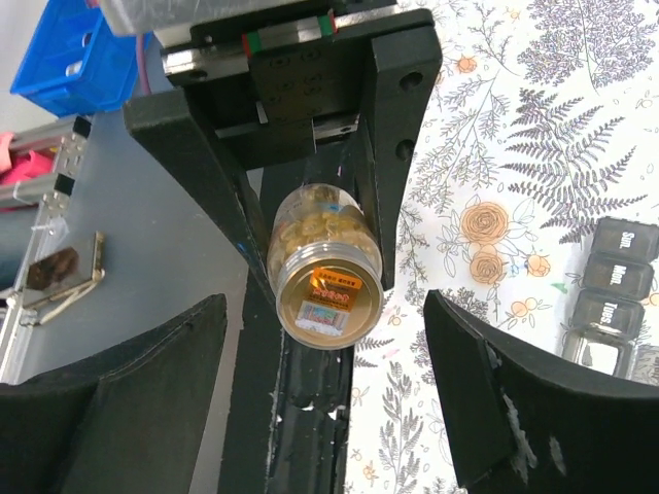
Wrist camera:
Q1. The surface at (x=357, y=250): less than 6 cm from camera? Return a boolean.
A1. False

Q2. Measured from the camera, is the surface at (x=75, y=91) farther than the surface at (x=350, y=41)? Return a boolean.
A2. True

Q3. In terms of distance from the camera, by what margin does the surface at (x=428, y=447) exceed the bottle located at (x=324, y=262), in centimeters? Number only.
A3. 17.9

Q4. Which is closer to where the photo was taken from, the surface at (x=223, y=175) or the surface at (x=102, y=284)?
A4. surface at (x=223, y=175)

Q5. I want to know how far the surface at (x=170, y=113) is from the camera. (in centimeters) Number only.
A5. 12.2

Q6. how far between the surface at (x=223, y=175) and the bottle located at (x=324, y=262)
(in centimeters) Number only.
A6. 5.1

